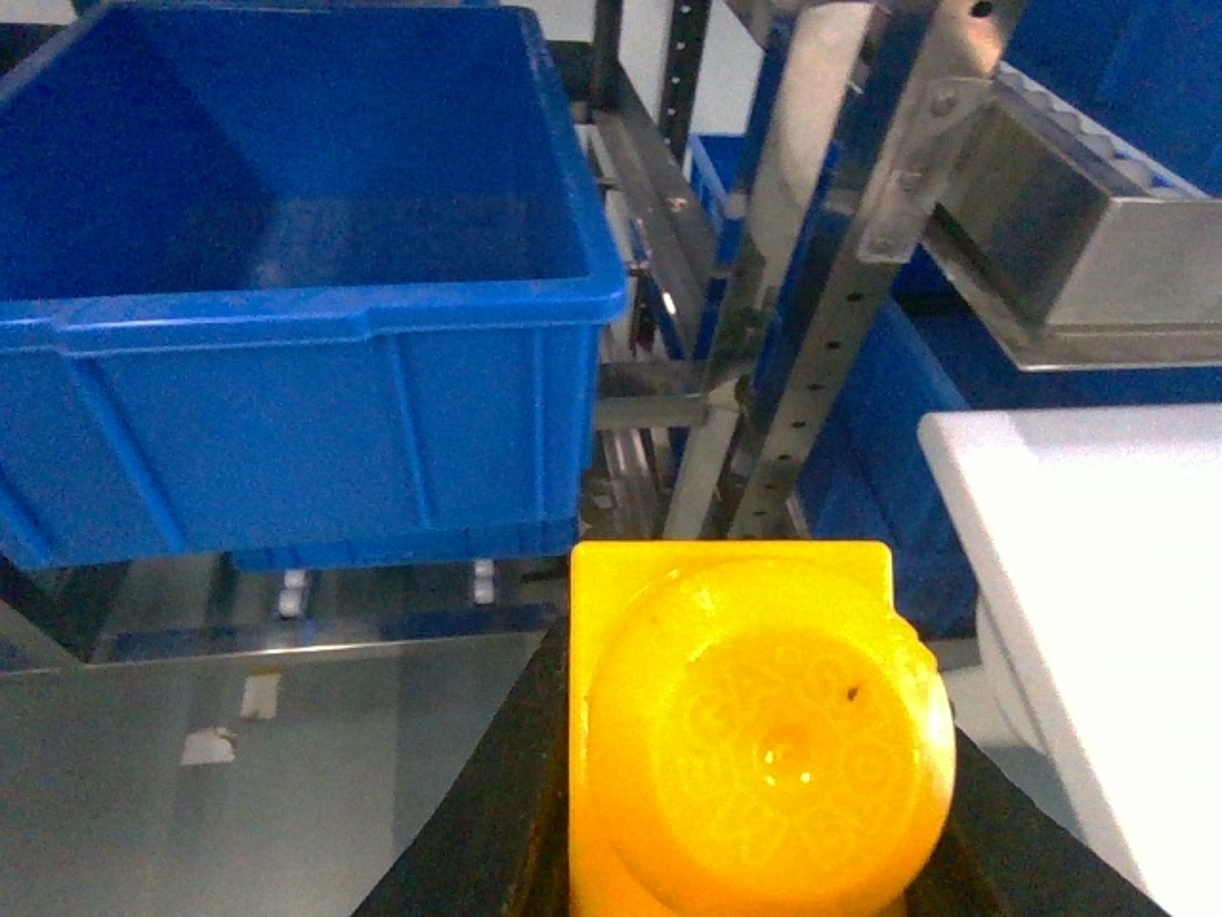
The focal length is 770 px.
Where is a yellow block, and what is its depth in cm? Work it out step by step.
Position in the image: (755, 736)
Endpoints: (569, 729), (953, 729)
Span in pixels = 953 - 569 = 384 px
Physical span ≈ 3.3 cm
Distance from the camera = focal length × physical span / span in pixels = 770 × 3.3 / 384 = 6.6 cm
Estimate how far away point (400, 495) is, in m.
0.401
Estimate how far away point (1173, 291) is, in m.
0.408
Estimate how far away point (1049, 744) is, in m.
0.384
